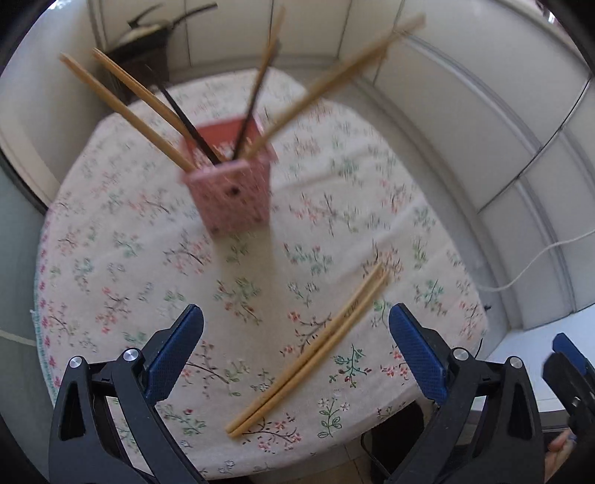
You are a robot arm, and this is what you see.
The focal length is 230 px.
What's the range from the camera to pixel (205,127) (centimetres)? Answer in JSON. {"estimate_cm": 18.1}
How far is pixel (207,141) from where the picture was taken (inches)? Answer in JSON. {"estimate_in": 7.6}
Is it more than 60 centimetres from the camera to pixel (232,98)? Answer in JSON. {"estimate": false}
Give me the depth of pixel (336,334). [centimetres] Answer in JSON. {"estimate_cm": 20.4}
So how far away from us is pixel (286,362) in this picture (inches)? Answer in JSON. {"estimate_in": 7.5}
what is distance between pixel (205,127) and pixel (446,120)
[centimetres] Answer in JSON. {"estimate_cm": 76.5}
